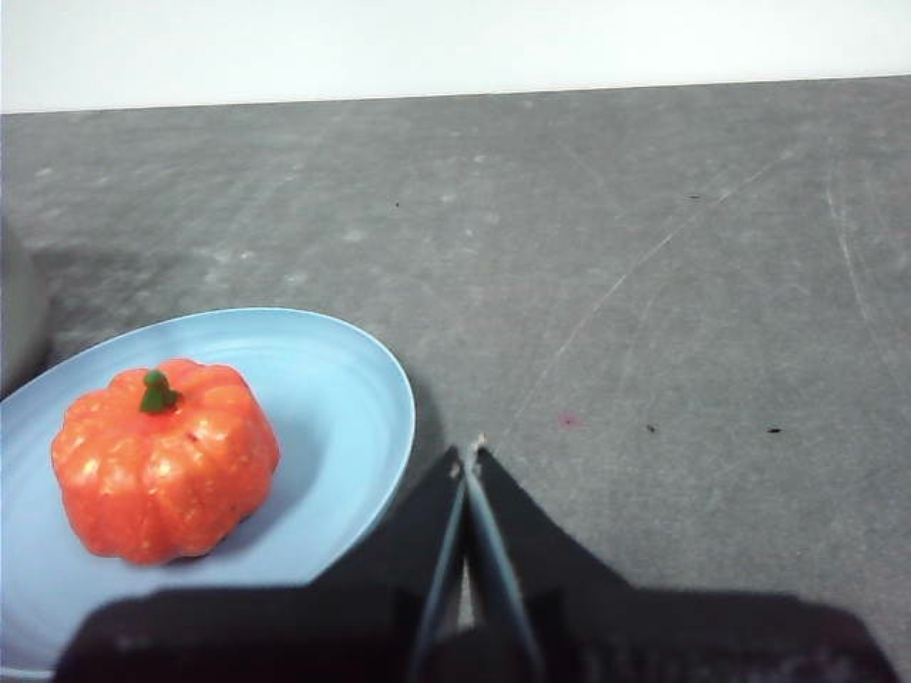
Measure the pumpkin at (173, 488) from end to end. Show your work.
Actual span ≈ 7.0 cm
Opposite edges: (143, 369), (190, 555)
Apparent span = √((190 - 143)² + (555 - 369)²) = 192 px
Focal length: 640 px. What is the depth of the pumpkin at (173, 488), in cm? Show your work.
Distance from the camera = focal length × actual span / apparent span = 640 × 7.0 / 192 = 23.3 cm
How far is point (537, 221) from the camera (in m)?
0.46
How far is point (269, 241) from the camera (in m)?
0.47
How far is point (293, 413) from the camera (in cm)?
31.3
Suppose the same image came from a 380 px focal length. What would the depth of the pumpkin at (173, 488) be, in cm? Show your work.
Distance from the camera = focal length × actual span / apparent span = 380 × 7.0 / 192 = 13.9 cm
